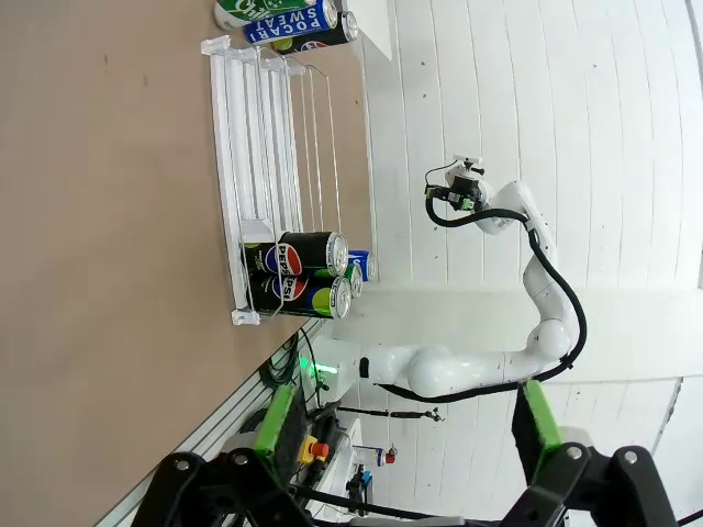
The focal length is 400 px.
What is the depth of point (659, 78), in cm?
147.8
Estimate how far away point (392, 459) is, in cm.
121.1
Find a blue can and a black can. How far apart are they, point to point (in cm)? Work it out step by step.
Blue can: pixel (319, 17), depth ≈ 47.1 cm
Black can: pixel (303, 251), depth ≈ 48.2 cm
Difference across the image ≈ 32.6 cm
Depth difference = 48.2 - 47.1 = 1.1 cm
Total distance = √(difference across the image² + depth difference²) = √(32.6² + 1.1²) = 32.6 cm
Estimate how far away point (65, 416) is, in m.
0.268
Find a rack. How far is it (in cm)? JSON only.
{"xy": [253, 81], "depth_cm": 53.0}
